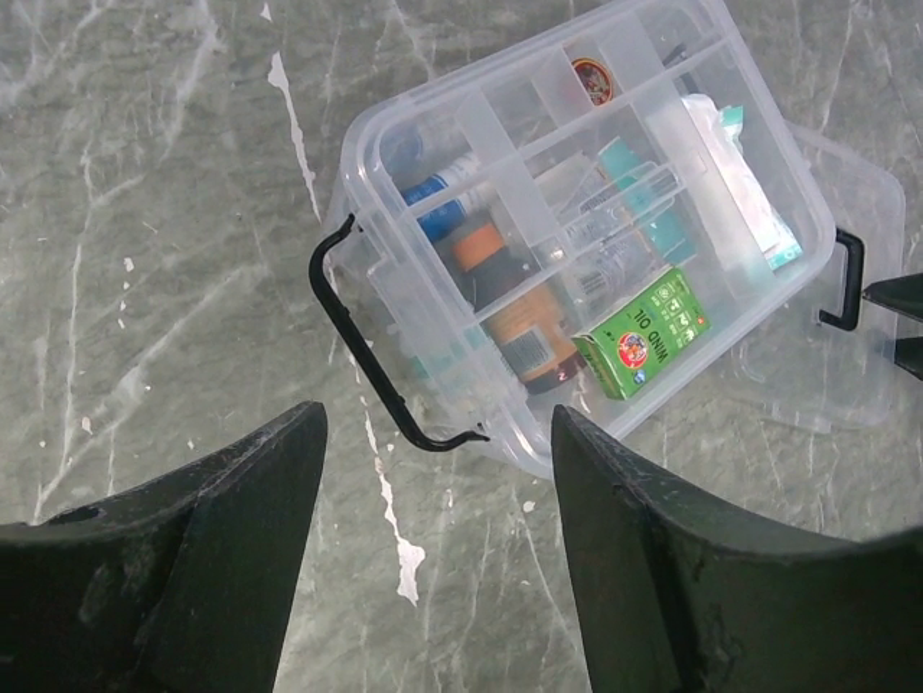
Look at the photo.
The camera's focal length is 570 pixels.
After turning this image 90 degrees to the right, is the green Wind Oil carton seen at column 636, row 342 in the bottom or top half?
bottom
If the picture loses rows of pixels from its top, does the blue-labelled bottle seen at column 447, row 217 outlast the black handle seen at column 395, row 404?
no
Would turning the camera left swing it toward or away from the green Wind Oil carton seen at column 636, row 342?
away from
